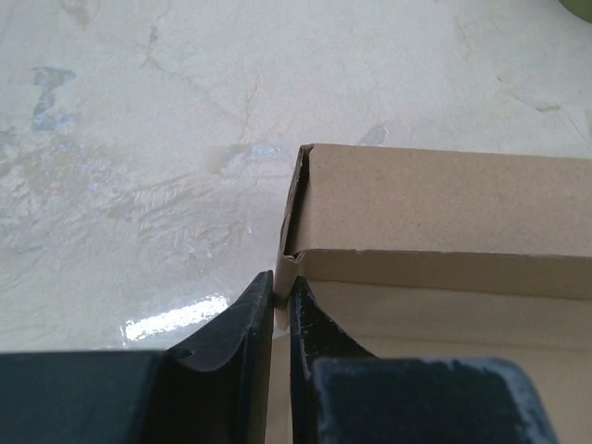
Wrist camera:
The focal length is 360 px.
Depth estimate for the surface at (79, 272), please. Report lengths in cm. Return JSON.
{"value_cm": 23.1}
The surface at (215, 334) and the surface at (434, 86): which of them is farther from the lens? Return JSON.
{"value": "surface at (434, 86)"}
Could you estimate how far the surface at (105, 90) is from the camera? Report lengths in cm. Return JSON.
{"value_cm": 26.6}
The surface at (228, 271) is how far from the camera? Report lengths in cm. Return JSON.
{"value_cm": 23.1}
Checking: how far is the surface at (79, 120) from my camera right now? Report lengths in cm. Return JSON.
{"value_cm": 25.9}
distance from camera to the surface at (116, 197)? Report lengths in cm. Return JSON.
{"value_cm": 24.4}
